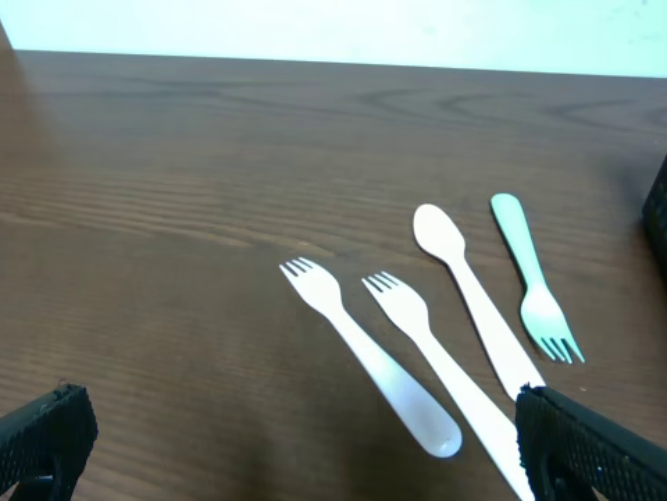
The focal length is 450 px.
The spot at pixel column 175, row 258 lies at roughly 12.6 inches from the camera.
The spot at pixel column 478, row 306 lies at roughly 11.5 inches from the camera.
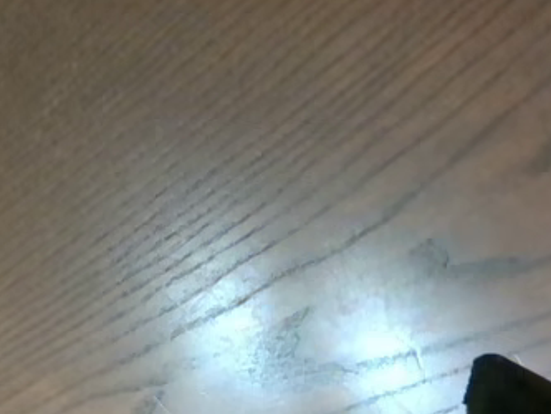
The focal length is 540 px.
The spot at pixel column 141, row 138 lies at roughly 7.7 inches from the camera.
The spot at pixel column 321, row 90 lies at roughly 7.6 inches from the camera.
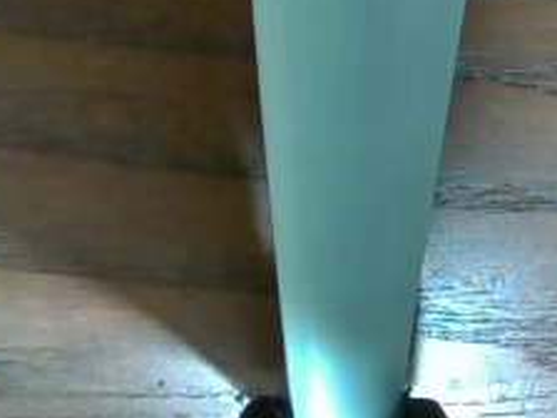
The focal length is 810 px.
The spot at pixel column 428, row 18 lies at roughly 3.0 inches from the camera.
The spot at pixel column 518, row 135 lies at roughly 3.4 inches from the camera.
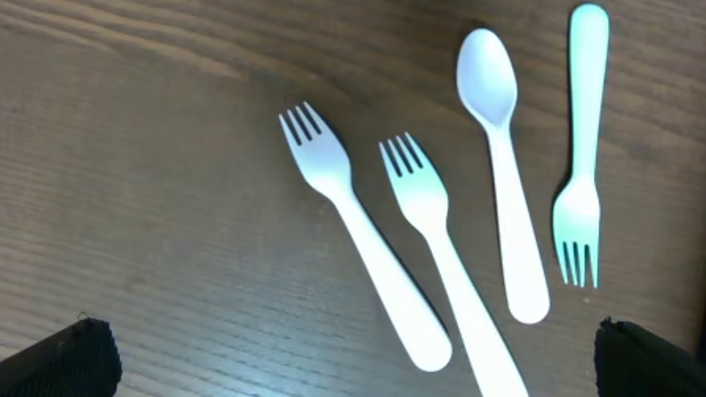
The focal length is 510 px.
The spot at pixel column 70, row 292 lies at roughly 10.8 inches from the camera.
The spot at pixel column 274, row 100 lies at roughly 11.2 inches from the camera.
